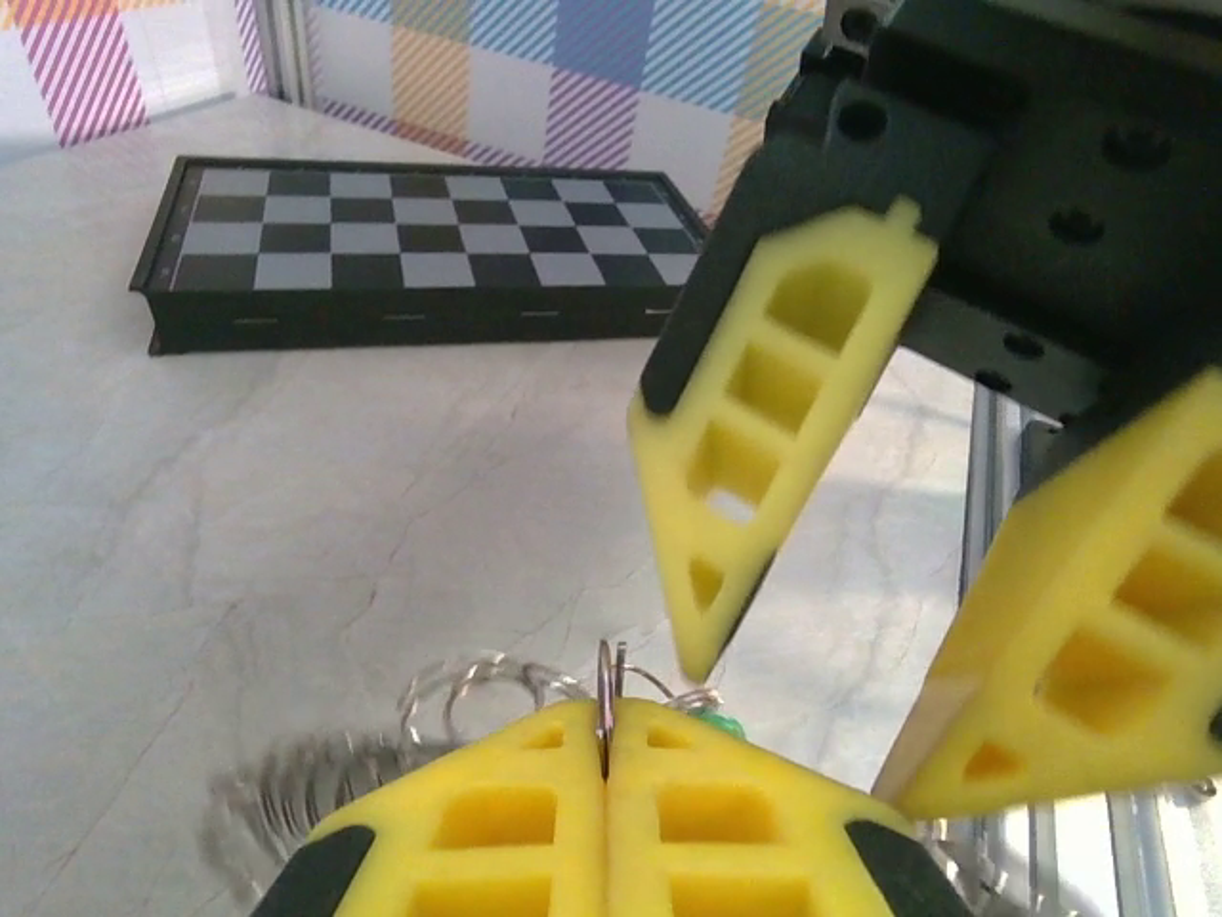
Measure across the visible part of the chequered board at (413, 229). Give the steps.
True span ≈ 33.5 cm
Edge pixels: (168, 229), (692, 229)
Apparent span = 692 − 168 = 524 px
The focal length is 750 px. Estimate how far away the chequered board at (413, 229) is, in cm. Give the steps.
Distance = focal length × true span / apparent span = 750 × 33.5 / 524 = 47.9 cm
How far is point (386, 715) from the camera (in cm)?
27.4
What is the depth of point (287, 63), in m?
0.762
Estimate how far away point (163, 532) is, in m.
0.322
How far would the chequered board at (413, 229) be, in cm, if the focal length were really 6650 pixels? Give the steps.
Distance = focal length × true span / apparent span = 6650 × 33.5 / 524 = 425.1 cm
